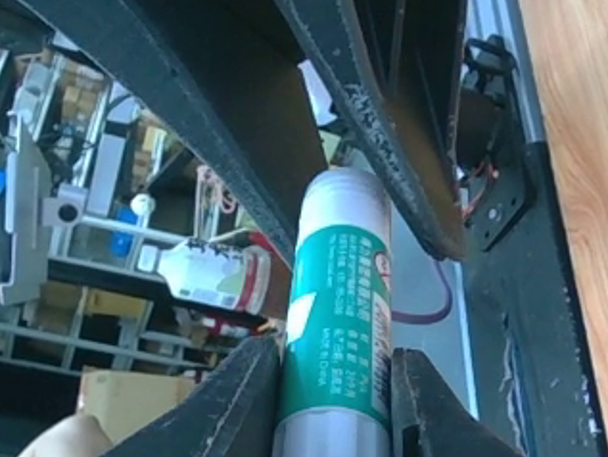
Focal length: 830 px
The camera sees point (495, 456) at a depth of 9 cm.
Relative to the camera, point (378, 41) sits at a depth of 18 cm.
The range from the camera to point (183, 47) is 18 cm.
The distance of point (537, 192) from point (334, 64) is about 44 cm.
A straight line from point (273, 294) to point (23, 335) would be 404 cm long.
When point (273, 294) and point (537, 192) are compared by camera distance, the farther is point (273, 294).
The distance from the camera to point (334, 64) is 17 cm.
